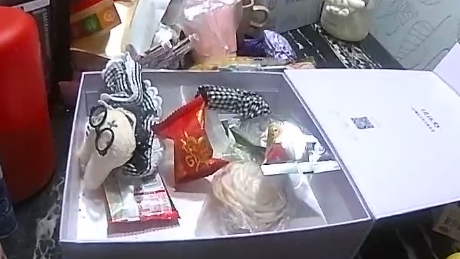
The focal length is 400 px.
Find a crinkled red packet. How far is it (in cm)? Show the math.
Position in the image: (195, 161)
Edges: (177, 110), (204, 177)
Span in the image = sqrt((204 - 177)^2 + (177 - 110)^2) = 72 px
Real span: about 6.3 cm
Depth = focal length * real span / span in the image = 400 * 6.3 / 72 = 35.0 cm
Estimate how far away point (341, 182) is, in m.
0.321
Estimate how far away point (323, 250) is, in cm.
28.7
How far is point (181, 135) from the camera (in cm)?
34.2
